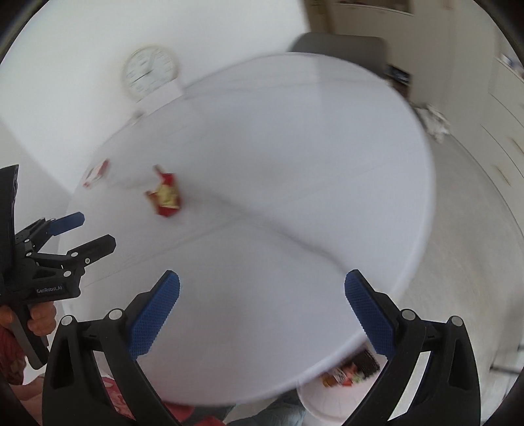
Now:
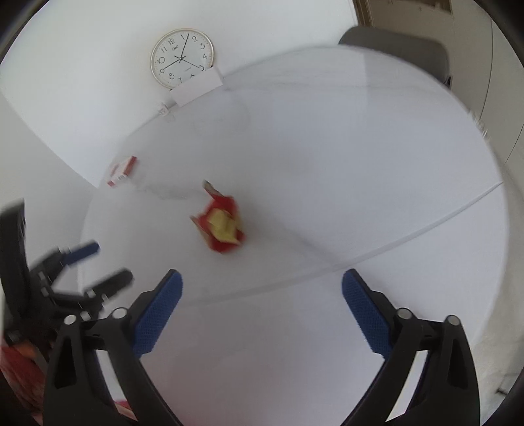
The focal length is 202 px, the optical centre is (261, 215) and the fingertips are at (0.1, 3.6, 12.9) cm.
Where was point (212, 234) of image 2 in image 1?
[157, 201]
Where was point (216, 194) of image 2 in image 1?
[163, 173]
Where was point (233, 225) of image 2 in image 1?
[175, 195]
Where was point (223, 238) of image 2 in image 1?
[166, 204]
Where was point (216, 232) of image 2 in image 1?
[161, 201]
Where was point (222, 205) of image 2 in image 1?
[166, 181]
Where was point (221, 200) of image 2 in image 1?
[166, 176]
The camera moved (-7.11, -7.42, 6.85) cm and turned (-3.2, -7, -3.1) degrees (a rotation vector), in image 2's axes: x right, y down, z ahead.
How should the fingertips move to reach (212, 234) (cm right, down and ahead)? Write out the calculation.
In image 1: (157, 201)
Lens distortion: large, but it mostly cancels out here
Corrected for the turn = (157, 201) rotated by (3.2, 7, 3.1) degrees = (187, 186)
Parallax in y = 186 - 234 = -48 px
Pixels from centre = 186 - 215 = -29 px
Depth = (focal length · move down - pixels from centre · move ahead) / parallax = (202 · (-7.42) - (-29) · 6.85) / (-48) = (-1498.84 - (-198.65)) / (-48) = -1300.19 / (-48) = 27.1 cm
Right of the camera = (x - centre x) · depth / focal length = (212 - 261) · 27.1 / 202 = -6.6 cm
Down from the camera = (y - centre y) · depth / focal length = (234 - 215) · 27.1 / 202 = 2.5 cm
From the fingertips = (right, down, depth) - fingertips = (-6.6, 2.5, 27.1) - (0.1, 3.6, 12.9) = (-6.7, -1.1, 14.2) cm
Between the fingers? no
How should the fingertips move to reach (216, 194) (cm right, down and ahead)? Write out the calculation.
In image 1: (163, 173)
Lens distortion: too large to triangulate
Depth ≈ 28.8 cm
Right of the camera ≈ -6.6 cm
Down from the camera ≈ -3.1 cm
From the fingertips = (right, down, depth) - fingertips = (-6.6, -3.1, 28.8) - (0.1, 3.6, 12.9) = (-6.7, -6.7, 15.9) cm
Between the fingers? no
